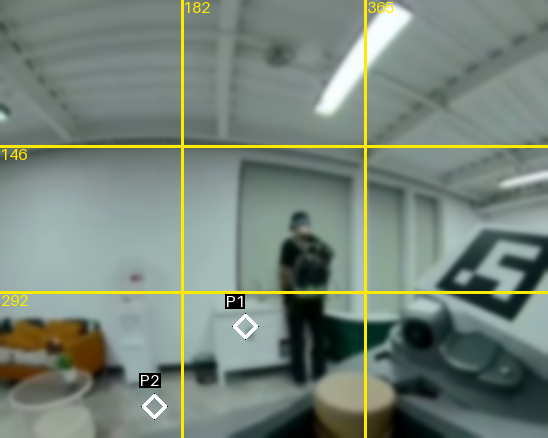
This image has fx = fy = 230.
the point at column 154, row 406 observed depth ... 1.67 m.
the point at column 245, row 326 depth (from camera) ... 2.25 m.
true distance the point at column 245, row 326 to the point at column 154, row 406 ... 1.18 m.
